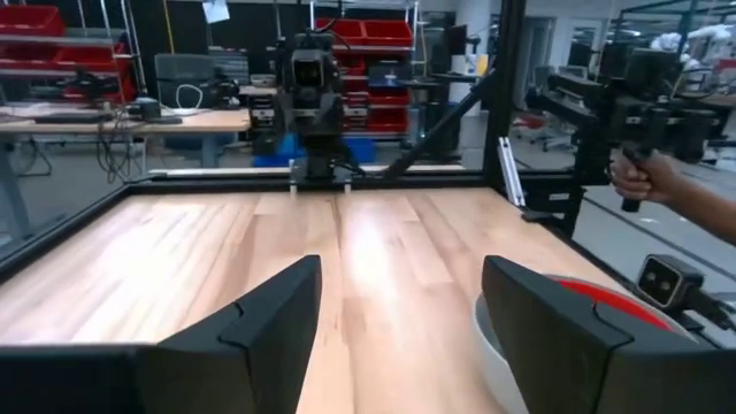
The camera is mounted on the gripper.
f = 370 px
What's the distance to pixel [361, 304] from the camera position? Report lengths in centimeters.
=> 40.8 centimeters
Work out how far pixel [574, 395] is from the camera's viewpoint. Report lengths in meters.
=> 0.067 meters
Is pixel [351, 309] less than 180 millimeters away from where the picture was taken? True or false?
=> false
